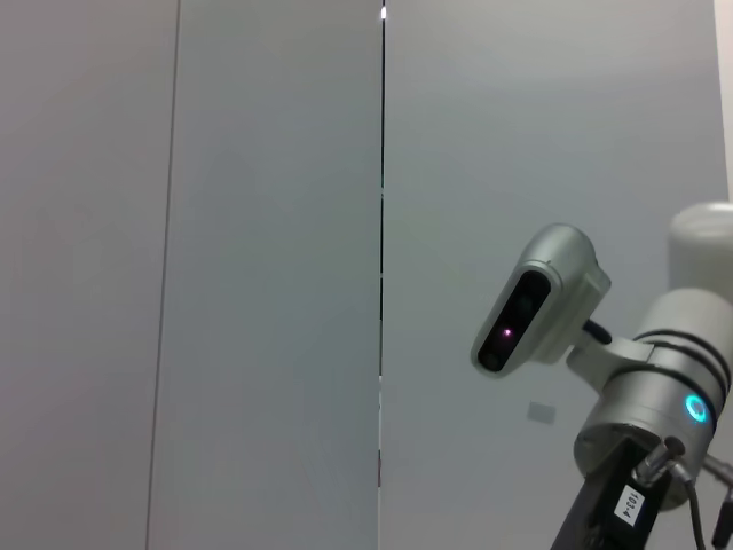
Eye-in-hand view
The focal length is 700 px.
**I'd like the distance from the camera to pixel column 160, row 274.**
529 millimeters

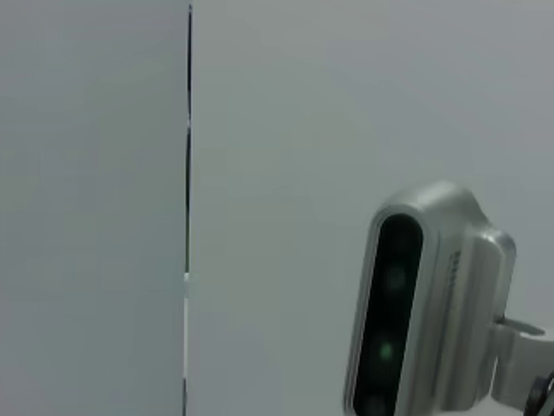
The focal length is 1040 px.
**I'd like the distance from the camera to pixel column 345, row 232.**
819 millimeters

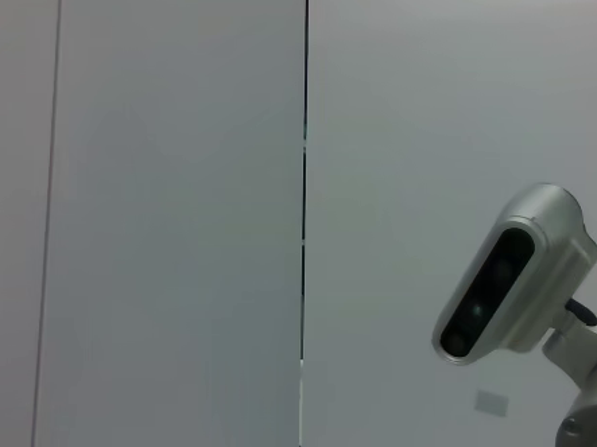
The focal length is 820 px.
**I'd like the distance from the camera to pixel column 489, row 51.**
848 millimeters

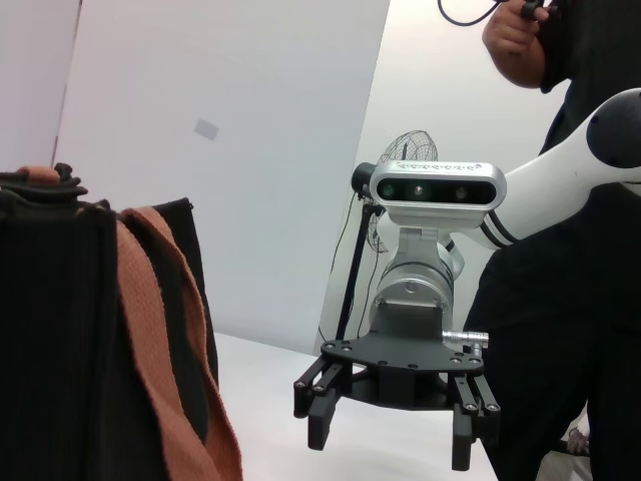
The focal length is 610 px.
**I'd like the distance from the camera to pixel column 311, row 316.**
814 millimeters

